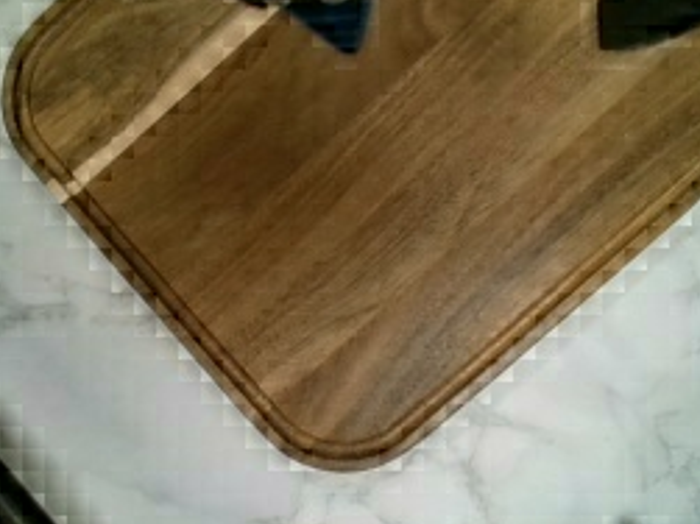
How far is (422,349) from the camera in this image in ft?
1.477

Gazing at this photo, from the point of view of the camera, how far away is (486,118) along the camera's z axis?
456 millimetres

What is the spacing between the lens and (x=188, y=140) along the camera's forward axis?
0.462 metres

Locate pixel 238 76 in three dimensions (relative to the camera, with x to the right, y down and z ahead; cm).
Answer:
(-6.0, -10.0, 46.2)

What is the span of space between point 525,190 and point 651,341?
4.07 inches

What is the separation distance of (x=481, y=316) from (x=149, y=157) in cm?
19.7

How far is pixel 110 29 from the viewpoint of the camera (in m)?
0.467

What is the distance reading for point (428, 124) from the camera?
457 mm

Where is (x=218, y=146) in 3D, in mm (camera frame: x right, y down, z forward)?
(-71, -62, 461)

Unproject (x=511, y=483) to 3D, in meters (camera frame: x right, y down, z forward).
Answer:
(0.085, 0.117, 0.458)

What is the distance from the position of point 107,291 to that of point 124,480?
0.343ft

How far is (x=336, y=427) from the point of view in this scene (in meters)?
0.448

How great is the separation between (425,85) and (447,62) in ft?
0.055

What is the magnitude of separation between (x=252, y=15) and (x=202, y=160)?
0.272 feet

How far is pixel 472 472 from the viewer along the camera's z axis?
18.09 inches

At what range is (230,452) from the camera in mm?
465

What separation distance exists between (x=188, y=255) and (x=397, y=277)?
113 mm

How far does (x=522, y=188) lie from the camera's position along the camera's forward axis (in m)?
0.454
